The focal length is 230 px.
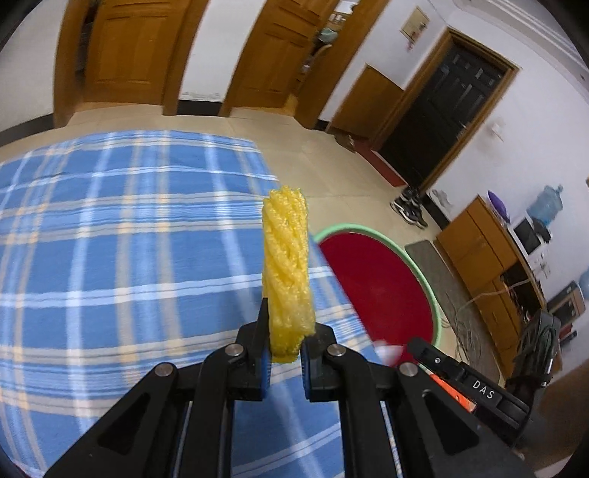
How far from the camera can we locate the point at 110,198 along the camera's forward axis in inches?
7.17

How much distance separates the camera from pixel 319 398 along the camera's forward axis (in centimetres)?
6.4

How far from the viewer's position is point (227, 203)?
0.814ft

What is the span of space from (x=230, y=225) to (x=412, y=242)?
164.0 cm

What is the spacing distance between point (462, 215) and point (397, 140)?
1436 mm

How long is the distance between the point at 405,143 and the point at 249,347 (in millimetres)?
2928

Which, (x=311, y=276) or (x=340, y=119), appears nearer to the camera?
(x=311, y=276)

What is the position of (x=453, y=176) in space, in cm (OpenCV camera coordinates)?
(162.3, -64.6, 190.5)

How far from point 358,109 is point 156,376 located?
8.646ft

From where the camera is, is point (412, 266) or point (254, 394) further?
point (412, 266)

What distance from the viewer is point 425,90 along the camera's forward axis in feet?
6.602

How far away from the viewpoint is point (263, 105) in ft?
6.711

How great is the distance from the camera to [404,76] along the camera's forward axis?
1929 millimetres

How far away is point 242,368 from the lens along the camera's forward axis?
0.066 metres

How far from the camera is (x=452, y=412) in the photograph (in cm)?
4.1

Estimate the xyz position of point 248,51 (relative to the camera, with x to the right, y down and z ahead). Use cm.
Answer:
(-31.9, -135.1, 124.6)

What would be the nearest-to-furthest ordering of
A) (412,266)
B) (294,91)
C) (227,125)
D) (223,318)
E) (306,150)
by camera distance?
(223,318) < (412,266) < (227,125) < (306,150) < (294,91)

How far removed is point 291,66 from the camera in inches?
72.49

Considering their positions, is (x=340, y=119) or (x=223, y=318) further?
(x=340, y=119)

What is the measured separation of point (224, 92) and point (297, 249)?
1.826m

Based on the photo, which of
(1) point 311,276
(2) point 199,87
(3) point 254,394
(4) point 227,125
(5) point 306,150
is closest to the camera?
(3) point 254,394

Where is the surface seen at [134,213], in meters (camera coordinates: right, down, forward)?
(-0.155, -0.026, 0.188)

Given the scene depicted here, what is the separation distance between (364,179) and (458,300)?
125.1cm
